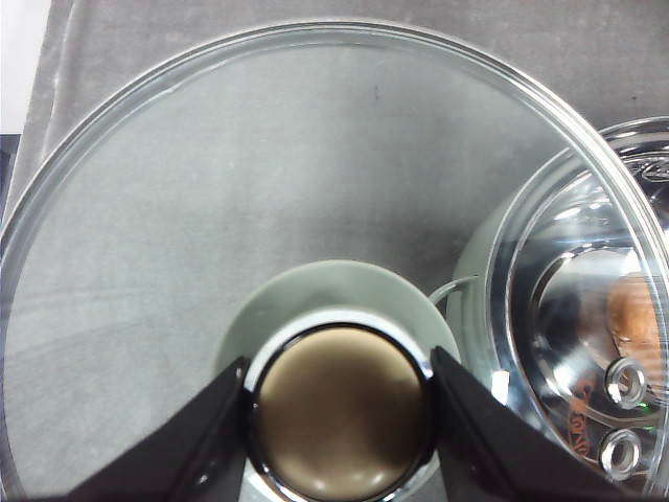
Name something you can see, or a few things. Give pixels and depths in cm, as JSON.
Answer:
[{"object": "lid knob", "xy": [340, 413], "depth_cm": 10.4}]

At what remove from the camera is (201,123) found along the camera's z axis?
47.0cm

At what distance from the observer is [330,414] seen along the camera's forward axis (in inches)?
4.09

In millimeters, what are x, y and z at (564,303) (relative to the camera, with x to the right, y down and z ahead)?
(166, 41, 364)

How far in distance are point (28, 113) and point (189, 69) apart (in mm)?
443

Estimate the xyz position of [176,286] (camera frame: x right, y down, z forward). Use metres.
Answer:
(-0.156, 0.032, 0.432)

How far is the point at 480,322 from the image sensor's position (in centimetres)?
27.5

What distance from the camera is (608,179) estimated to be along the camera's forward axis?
164mm

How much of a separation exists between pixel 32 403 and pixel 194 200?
225 mm

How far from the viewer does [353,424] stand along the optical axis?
0.340ft

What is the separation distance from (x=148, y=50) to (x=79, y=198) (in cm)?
16.9

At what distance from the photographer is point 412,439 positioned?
0.341 ft

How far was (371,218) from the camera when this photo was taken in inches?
17.04

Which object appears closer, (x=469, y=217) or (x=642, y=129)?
(x=642, y=129)

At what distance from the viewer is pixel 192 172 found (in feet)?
1.504

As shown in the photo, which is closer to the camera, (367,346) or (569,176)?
(367,346)

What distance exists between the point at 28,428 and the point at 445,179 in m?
0.427

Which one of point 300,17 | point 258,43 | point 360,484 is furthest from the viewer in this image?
point 300,17
